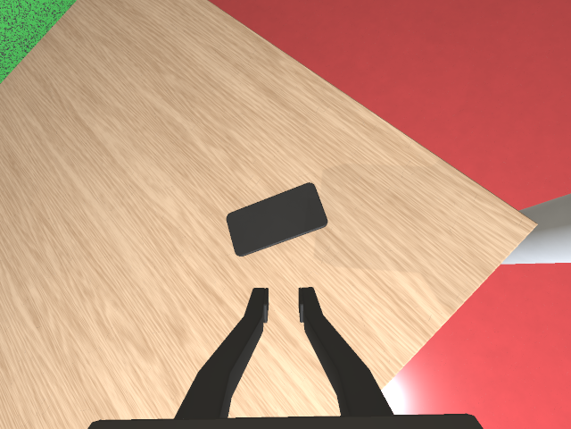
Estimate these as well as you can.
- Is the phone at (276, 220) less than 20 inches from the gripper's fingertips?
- Yes
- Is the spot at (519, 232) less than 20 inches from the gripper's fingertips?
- Yes
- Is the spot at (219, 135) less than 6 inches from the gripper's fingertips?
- No
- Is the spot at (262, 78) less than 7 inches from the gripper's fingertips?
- No
